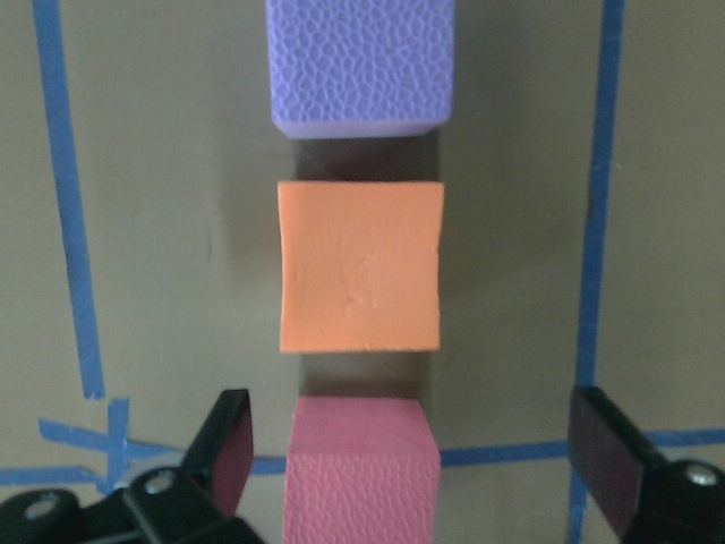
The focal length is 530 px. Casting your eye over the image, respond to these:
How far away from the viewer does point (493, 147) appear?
23.9 cm

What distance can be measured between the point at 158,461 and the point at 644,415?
244mm

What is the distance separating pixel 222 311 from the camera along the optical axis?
0.245m

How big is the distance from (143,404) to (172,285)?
2.35 inches

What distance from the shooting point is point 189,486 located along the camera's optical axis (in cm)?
10.0

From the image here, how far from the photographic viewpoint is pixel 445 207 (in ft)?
0.797

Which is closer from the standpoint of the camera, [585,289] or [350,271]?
[350,271]

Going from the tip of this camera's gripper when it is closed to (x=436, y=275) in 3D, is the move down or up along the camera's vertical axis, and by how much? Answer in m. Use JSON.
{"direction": "up", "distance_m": 0.036}

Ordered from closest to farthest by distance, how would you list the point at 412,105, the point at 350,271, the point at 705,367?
the point at 412,105
the point at 350,271
the point at 705,367

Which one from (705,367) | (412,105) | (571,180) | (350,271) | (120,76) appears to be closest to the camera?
(412,105)

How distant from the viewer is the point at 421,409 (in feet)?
0.812

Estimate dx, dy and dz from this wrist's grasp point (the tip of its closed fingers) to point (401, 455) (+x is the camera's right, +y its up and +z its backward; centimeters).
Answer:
(0.0, -3.4, -4.8)

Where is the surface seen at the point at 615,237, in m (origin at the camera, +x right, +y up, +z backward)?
(0.116, 0.015, -0.251)

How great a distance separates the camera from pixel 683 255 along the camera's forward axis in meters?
0.256

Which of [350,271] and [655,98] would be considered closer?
[350,271]

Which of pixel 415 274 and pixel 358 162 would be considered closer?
pixel 415 274

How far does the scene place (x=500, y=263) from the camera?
24.9 cm

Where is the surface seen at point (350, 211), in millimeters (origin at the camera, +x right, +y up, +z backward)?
(-7, 21, -188)

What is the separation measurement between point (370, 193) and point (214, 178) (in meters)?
0.085

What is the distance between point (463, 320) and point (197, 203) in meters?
0.134

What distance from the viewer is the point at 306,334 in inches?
7.63

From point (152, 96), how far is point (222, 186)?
0.154ft

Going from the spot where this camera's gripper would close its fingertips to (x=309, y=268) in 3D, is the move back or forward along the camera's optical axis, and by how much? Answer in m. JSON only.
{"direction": "forward", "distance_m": 0.031}

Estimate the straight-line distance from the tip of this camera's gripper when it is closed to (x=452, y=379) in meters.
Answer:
0.105

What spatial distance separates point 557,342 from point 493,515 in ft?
0.322

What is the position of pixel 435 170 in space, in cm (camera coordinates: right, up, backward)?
(2.9, 4.5, -24.0)

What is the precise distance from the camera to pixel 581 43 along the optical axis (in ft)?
0.764
